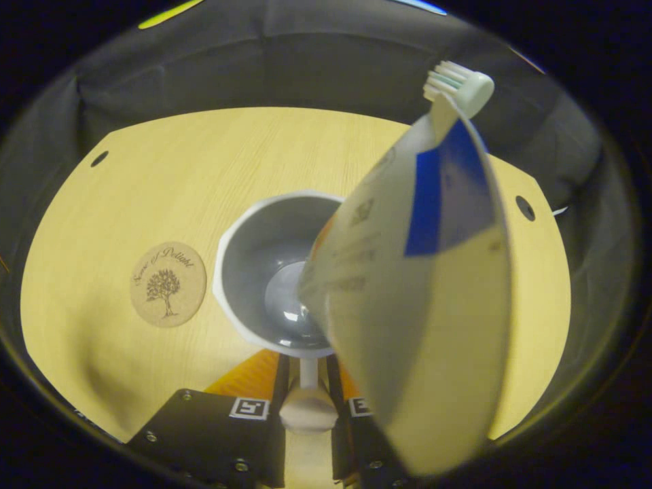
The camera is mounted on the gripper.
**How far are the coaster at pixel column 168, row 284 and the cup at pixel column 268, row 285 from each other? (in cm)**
10.7 centimetres

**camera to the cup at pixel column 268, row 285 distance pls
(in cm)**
14.7 centimetres

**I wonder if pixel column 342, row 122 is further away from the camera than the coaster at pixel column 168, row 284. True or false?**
true

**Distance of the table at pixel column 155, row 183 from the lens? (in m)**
0.216 metres

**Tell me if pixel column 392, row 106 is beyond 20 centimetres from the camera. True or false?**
true

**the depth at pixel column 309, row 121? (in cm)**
29.5 centimetres

